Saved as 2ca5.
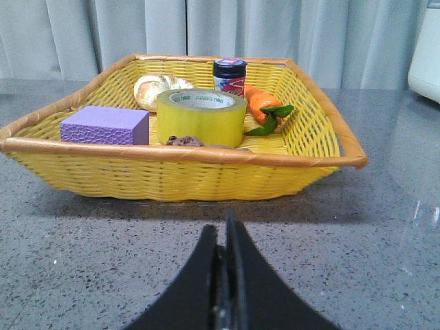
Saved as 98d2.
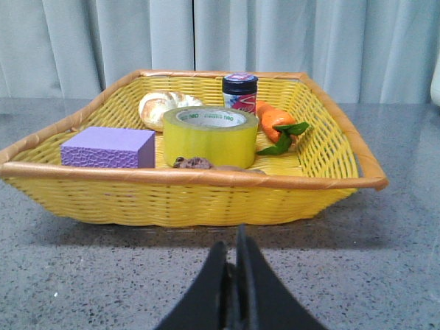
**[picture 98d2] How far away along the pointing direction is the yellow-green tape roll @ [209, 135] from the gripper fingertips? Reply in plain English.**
Depth-wise, along the approach, the yellow-green tape roll @ [209, 135] lies in front of the fingers by 26.5 cm.

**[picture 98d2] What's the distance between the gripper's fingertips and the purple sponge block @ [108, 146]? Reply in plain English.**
The purple sponge block @ [108, 146] is located 20.2 cm from the end effector's fingertips.

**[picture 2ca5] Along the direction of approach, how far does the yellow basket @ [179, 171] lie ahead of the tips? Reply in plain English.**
Moving straight along its axis, the tool tip reaches the level of the yellow basket @ [179, 171] after 14.1 cm.

